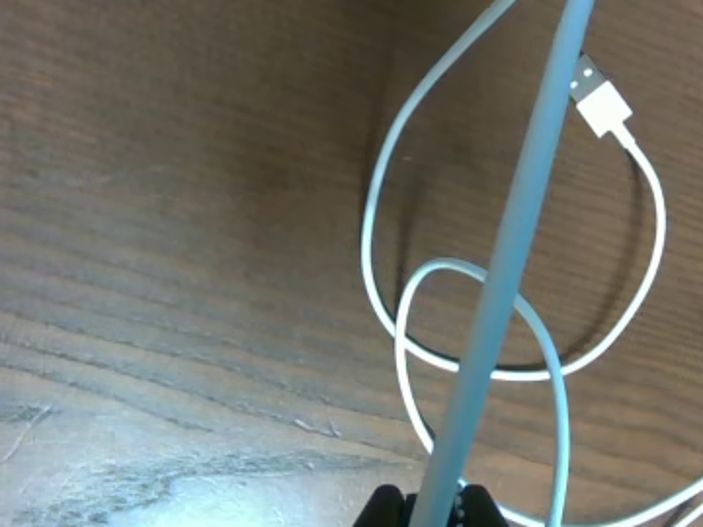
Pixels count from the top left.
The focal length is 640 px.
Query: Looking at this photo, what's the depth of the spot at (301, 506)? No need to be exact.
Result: Around 20 cm.
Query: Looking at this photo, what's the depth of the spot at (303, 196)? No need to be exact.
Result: Around 20 cm.
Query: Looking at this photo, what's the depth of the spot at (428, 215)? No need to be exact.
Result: Around 21 cm.
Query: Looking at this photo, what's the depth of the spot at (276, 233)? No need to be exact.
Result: Around 20 cm.
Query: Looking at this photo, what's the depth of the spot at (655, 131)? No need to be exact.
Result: Around 22 cm.
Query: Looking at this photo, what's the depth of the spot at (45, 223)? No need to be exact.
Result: Around 19 cm.
